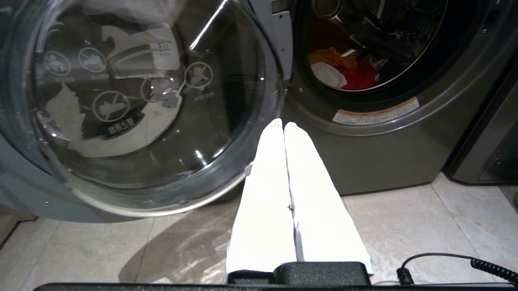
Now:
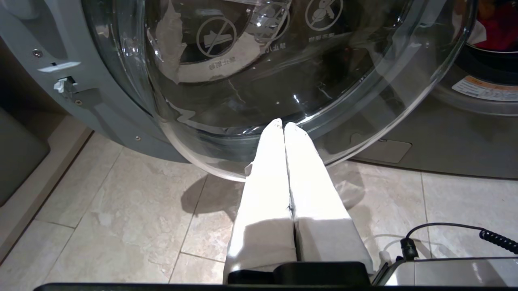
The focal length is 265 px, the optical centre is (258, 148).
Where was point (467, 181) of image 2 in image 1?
[380, 196]
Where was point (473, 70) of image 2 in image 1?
[343, 105]
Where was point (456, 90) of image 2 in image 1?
[337, 122]
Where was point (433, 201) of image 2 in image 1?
[357, 219]
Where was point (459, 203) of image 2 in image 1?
[378, 216]
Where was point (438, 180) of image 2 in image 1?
[357, 200]
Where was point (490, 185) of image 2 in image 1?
[398, 194]
